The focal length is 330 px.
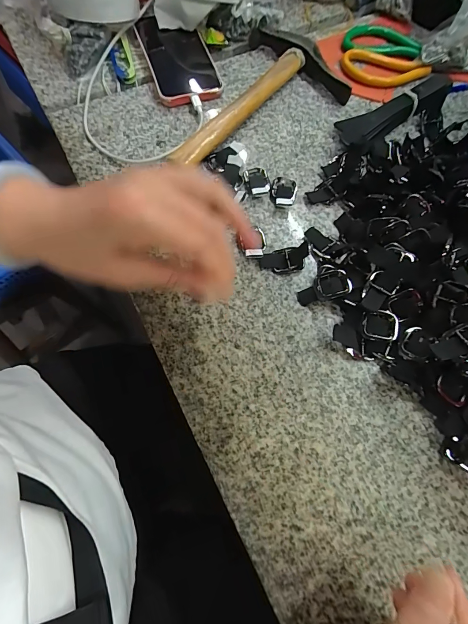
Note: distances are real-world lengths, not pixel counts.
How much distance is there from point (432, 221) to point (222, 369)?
0.724 feet

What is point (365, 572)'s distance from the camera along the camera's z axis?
22.7 centimetres

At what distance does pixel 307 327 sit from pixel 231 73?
0.33 m

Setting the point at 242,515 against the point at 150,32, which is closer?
the point at 242,515

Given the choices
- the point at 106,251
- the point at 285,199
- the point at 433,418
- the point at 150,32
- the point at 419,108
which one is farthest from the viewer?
the point at 150,32

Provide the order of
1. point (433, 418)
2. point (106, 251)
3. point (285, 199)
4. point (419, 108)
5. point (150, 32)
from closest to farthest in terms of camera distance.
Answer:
point (106, 251) → point (433, 418) → point (285, 199) → point (419, 108) → point (150, 32)

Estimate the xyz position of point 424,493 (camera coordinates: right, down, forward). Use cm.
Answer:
(14.3, 13.6, 24.6)

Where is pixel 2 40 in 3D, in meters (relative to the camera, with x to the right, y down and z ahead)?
(-0.705, -0.829, 1.004)

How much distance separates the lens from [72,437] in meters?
0.32

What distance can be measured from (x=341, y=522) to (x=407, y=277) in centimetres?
19.7

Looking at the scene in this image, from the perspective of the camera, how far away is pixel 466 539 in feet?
0.78

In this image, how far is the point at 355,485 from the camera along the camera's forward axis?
0.25 m

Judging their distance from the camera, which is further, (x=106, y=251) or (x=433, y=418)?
(x=433, y=418)

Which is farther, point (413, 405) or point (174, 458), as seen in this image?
point (174, 458)

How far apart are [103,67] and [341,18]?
0.33m

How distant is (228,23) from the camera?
1.324ft

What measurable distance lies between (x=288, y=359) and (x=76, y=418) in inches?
9.01

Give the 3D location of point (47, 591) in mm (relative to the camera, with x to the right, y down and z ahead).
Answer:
(-123, 183, 216)

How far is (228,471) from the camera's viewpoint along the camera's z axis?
24.7cm

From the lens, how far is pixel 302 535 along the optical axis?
0.767 ft

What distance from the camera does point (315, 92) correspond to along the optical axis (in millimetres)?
393

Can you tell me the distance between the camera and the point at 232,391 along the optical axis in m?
0.27
